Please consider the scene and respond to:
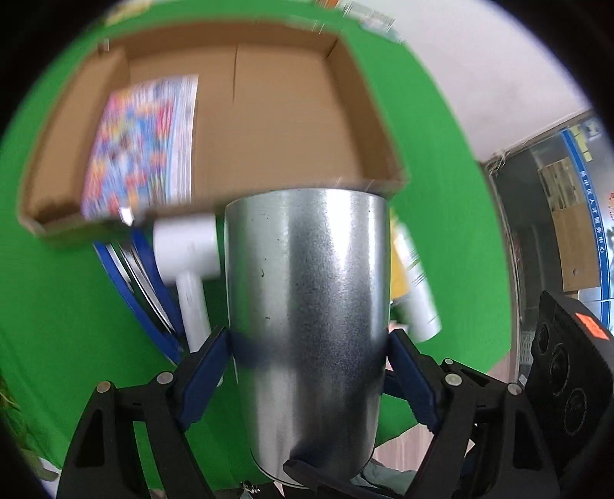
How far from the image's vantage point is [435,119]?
16.08 inches

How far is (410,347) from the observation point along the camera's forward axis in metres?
0.089

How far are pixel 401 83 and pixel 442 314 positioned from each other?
49.8cm

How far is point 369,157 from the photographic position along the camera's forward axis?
10.58 inches

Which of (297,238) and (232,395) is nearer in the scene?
(297,238)

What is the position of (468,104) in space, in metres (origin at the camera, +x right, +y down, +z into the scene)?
(0.971, -0.967, 0.930)

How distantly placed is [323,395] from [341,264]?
0.171ft

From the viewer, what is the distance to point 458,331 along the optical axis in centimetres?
33.1

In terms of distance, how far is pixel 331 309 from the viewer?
3.29 inches

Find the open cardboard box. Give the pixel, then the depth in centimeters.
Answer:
[368,111], 25.0 centimeters

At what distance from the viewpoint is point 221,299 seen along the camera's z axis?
0.750ft

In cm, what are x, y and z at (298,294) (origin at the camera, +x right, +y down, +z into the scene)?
(-0.4, 1.1, 8.3)

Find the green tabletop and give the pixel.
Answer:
(69, 291)

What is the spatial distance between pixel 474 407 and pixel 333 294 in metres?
0.065

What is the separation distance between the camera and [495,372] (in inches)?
55.06

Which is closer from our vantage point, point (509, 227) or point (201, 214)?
point (201, 214)

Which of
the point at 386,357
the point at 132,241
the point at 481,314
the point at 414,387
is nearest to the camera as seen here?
the point at 414,387

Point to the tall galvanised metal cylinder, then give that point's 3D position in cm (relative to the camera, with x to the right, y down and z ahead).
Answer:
(307, 307), at (0.0, 1.6, 8.3)

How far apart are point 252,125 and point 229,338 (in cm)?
26.2

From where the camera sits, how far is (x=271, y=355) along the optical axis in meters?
0.086
